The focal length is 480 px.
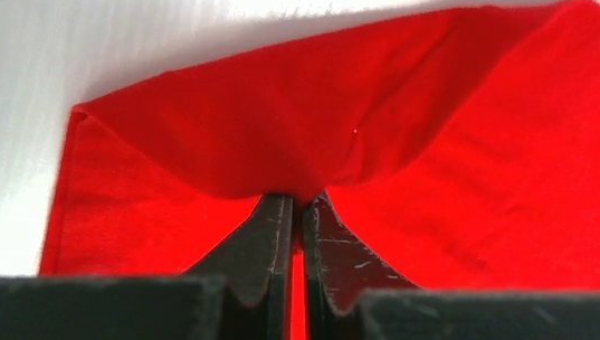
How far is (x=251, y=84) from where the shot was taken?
149 mm

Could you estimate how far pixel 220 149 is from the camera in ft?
0.52

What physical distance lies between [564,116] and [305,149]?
0.390ft

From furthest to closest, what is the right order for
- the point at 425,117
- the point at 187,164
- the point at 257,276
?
the point at 425,117 > the point at 187,164 > the point at 257,276

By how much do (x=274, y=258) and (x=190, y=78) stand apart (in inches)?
2.96

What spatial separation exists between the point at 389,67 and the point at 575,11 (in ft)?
0.24

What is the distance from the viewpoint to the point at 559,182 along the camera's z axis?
0.750ft

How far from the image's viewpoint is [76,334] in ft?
0.11

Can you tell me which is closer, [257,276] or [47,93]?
[257,276]

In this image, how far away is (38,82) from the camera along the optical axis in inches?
5.32

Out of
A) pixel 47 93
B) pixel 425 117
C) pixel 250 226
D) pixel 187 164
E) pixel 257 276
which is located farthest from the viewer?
pixel 425 117

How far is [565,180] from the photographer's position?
0.23 m

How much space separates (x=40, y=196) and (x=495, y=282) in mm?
218

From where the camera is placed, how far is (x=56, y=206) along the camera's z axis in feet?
0.53

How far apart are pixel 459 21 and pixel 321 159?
68mm

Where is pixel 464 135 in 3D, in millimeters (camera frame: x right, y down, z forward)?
(66, -14, 194)

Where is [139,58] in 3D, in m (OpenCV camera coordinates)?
(-0.047, -0.033, 0.139)

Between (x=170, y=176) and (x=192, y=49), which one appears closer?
(x=192, y=49)

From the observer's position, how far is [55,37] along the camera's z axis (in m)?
0.13

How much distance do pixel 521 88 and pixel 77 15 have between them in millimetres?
160

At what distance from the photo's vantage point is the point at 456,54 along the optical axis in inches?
6.66

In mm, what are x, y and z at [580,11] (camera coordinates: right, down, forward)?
(103, -58, 172)

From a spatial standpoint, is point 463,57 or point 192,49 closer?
point 192,49
